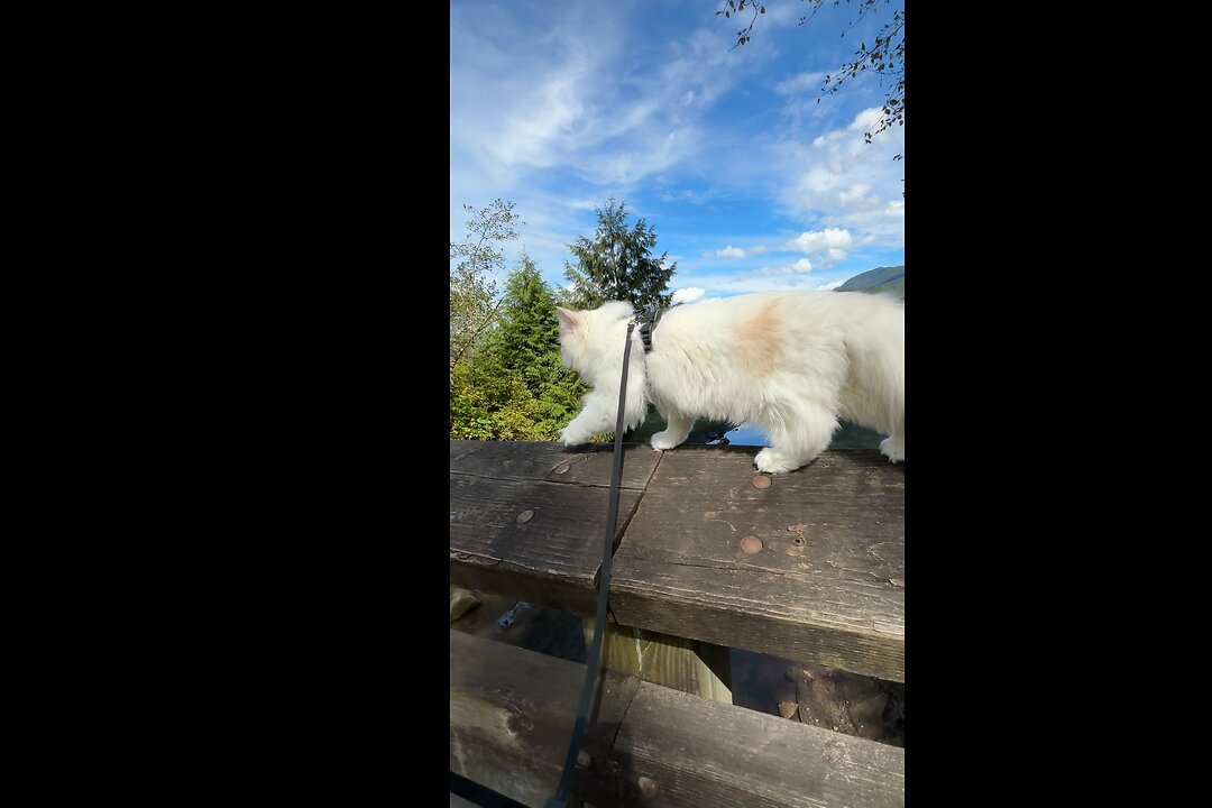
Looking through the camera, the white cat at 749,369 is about 80 centimetres away.
